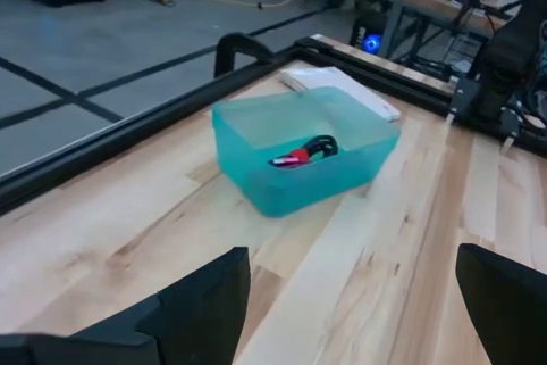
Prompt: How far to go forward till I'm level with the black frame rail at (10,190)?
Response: Looks like 7.2 inches.

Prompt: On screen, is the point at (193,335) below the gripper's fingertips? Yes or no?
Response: Yes.

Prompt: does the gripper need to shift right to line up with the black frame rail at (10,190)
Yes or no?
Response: No.

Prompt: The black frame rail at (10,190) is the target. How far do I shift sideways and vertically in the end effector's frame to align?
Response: It's 10.4 inches to the left and 1.6 inches down.

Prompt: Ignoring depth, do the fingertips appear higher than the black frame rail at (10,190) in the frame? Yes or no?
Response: No.

